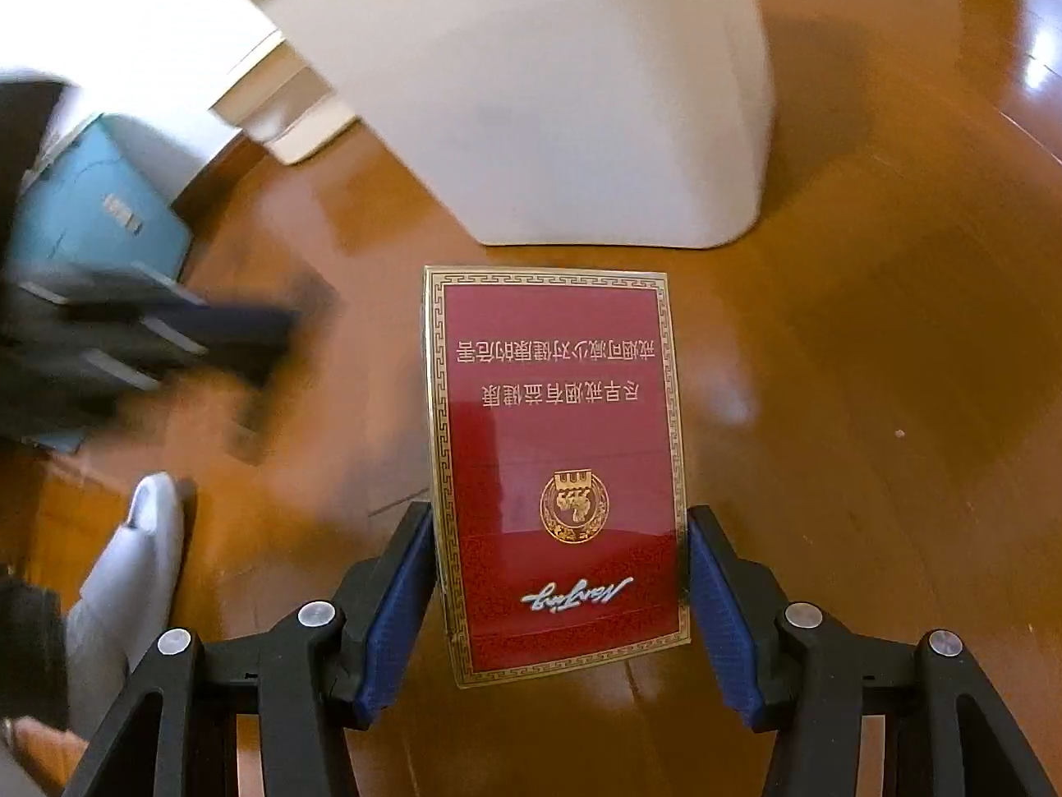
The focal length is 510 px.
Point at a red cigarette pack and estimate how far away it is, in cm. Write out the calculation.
Pixel: (558, 467)
Edges: (432, 477), (681, 461)
Apparent size = sqrt((681 - 432)^2 + (477 - 461)^2) = 250 px
Physical size: about 5.9 cm
Distance from the camera = focal length * physical size / apparent size = 510 * 5.9 / 250 = 12.0 cm
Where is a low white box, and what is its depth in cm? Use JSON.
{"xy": [287, 113], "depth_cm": 57.0}
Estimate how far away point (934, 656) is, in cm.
6.0
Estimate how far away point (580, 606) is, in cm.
11.0
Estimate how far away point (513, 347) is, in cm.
11.6
